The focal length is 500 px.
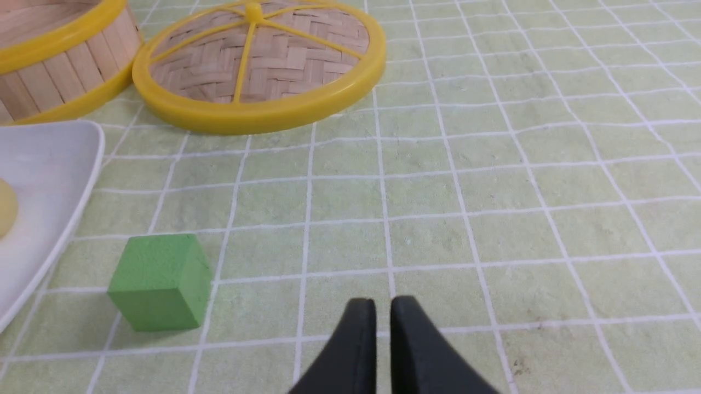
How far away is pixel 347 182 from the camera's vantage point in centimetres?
33.0

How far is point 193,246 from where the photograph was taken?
0.251 m

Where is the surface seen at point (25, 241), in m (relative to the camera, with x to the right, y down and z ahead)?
(-0.202, 0.021, 0.300)

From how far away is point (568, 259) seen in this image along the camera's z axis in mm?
272

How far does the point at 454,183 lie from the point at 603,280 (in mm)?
105

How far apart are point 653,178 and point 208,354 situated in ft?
0.929

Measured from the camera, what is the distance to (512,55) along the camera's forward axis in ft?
1.451

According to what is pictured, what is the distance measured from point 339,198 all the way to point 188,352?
129 mm

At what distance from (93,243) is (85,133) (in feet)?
0.292

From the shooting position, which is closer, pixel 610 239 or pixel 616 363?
pixel 616 363

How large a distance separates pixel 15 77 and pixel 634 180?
43.3 cm

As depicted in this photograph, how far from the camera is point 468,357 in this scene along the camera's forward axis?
23.3 cm

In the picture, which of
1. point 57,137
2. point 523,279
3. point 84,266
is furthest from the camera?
point 57,137

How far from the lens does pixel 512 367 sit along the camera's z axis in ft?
0.748

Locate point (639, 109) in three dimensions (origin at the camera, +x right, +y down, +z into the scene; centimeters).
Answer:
(20.8, -7.2, 37.2)

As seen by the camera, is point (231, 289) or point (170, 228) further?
point (170, 228)

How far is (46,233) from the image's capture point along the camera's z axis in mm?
303

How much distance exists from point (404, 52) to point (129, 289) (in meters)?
0.327

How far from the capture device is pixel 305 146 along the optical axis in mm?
362

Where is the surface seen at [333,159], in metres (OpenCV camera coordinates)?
(-0.019, -0.033, 0.347)

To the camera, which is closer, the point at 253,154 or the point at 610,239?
the point at 610,239

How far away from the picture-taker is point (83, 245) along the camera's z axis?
0.301m

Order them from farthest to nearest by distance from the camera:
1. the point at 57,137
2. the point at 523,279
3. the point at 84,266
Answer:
the point at 57,137 > the point at 84,266 > the point at 523,279
